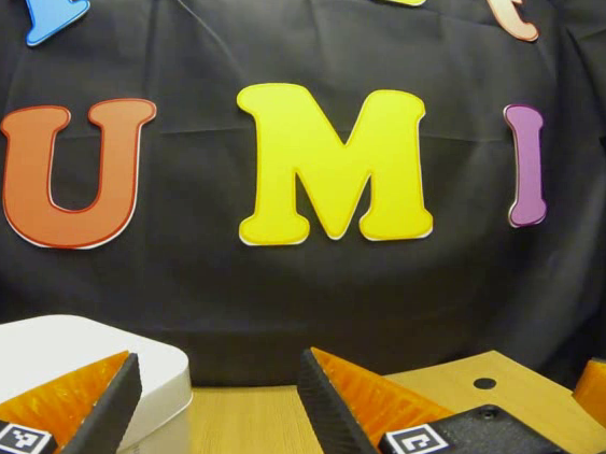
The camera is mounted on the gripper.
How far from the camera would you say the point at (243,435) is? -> 0.469 m.
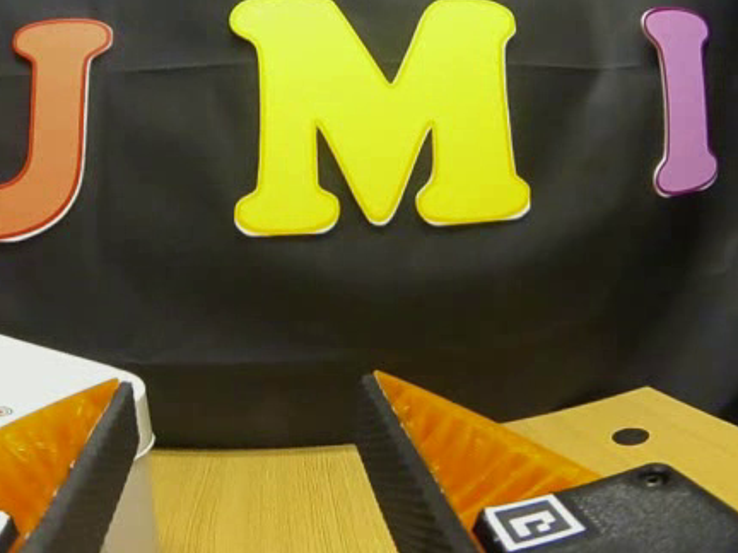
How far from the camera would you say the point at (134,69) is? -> 0.526 m.
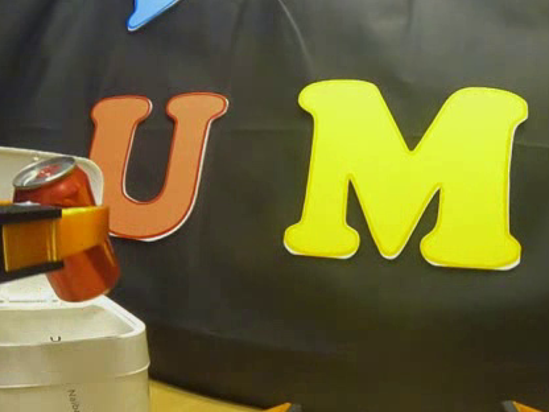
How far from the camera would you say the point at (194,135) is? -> 0.796 m.
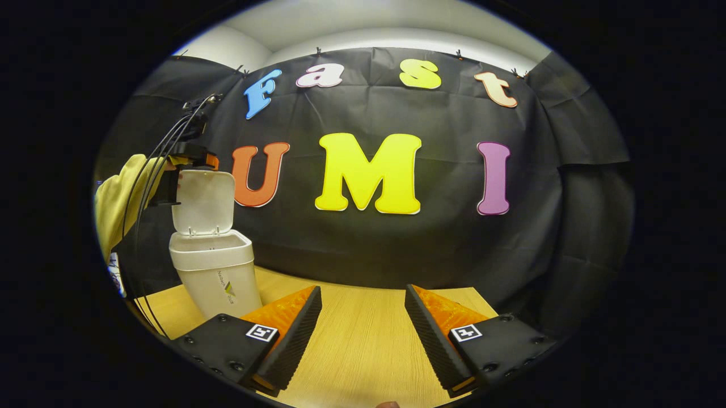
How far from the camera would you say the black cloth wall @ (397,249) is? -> 0.624 m.
